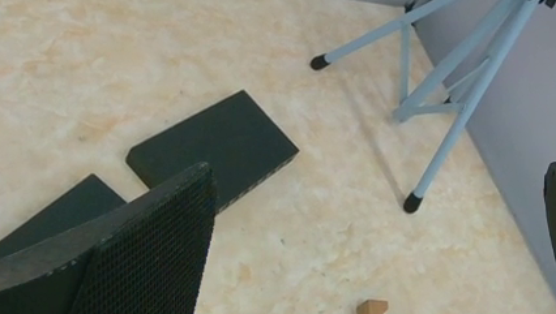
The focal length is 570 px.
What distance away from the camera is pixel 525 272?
742 mm

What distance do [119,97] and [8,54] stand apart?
110 millimetres

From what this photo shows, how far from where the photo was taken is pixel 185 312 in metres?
0.135

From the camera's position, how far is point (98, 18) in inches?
26.75

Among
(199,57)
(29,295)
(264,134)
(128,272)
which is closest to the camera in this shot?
(29,295)

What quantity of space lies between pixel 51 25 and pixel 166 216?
593mm

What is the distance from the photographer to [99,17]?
68.2cm

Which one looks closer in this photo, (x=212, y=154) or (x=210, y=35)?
(x=212, y=154)

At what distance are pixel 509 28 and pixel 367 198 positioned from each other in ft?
0.880

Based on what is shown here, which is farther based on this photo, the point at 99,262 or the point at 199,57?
the point at 199,57

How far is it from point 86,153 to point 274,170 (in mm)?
187

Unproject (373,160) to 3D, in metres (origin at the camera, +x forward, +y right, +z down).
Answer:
(0.740, 0.127, 0.005)

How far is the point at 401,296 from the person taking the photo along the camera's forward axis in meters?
0.641

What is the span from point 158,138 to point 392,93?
0.381m

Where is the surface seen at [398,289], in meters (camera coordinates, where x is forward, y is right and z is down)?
(0.644, 0.139, 0.152)

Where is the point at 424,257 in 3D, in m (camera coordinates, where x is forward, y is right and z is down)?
(0.685, 0.181, 0.124)

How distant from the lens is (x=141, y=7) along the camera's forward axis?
2.356ft

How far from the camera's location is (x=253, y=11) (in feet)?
2.637

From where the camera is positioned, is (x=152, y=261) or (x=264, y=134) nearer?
(x=152, y=261)

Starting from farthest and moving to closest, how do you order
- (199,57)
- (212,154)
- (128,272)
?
(199,57) → (212,154) → (128,272)

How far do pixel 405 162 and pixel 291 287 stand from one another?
0.860 feet

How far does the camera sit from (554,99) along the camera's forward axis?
780 mm

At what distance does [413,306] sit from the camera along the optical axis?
63.8cm
